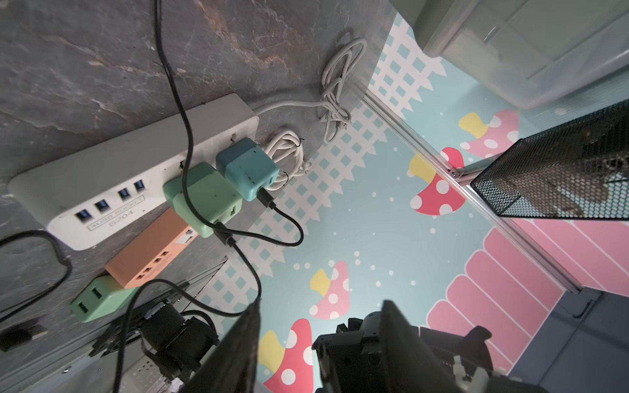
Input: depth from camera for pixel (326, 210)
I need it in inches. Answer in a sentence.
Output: The distance between the lens and pixel (326, 210) is 30.7 in.
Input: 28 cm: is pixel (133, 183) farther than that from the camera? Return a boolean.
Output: False
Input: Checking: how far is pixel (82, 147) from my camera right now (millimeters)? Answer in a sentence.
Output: In this image, the depth of pixel (82, 147) is roughly 133 mm.
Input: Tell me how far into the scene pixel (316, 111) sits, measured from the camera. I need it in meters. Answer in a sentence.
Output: From where the picture was taken, pixel (316, 111) is about 0.452 m away.
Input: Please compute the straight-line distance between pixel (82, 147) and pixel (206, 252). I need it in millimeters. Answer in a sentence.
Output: A straight line from pixel (82, 147) to pixel (206, 252) would be 416 mm long.
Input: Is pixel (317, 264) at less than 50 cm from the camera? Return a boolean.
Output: False
